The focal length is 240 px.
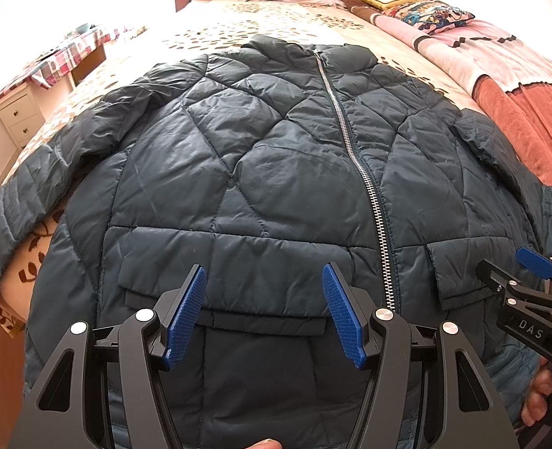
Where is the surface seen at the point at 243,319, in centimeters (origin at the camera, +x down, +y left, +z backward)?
(5.4, 1.8, -12.9)

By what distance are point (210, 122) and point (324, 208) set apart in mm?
133

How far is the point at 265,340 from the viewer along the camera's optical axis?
129 millimetres

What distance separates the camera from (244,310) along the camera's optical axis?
129mm

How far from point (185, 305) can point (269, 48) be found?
0.39 m

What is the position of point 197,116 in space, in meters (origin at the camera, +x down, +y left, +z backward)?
(-0.105, 0.076, -0.209)

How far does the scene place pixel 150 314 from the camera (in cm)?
7.2

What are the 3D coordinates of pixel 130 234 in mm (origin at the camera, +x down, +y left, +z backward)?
(8, 96, -140)

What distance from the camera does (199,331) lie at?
0.420 ft

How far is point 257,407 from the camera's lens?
0.11 m

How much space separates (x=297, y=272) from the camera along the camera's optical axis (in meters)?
0.14

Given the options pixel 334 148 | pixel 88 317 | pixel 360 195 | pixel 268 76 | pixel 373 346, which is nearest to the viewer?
pixel 373 346

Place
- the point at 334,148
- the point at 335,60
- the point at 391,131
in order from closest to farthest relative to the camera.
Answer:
the point at 334,148 < the point at 391,131 < the point at 335,60

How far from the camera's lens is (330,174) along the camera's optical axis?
177 mm

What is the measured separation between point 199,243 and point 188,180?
0.05 metres

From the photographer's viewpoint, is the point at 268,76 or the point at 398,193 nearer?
the point at 398,193

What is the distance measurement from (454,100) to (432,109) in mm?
206

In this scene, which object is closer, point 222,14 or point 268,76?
point 268,76

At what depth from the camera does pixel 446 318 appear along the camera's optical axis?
0.462 feet

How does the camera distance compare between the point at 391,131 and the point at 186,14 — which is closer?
the point at 391,131

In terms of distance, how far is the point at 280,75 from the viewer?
0.29 m

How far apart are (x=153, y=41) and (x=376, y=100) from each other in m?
0.65

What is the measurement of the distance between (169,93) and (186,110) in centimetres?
5.1
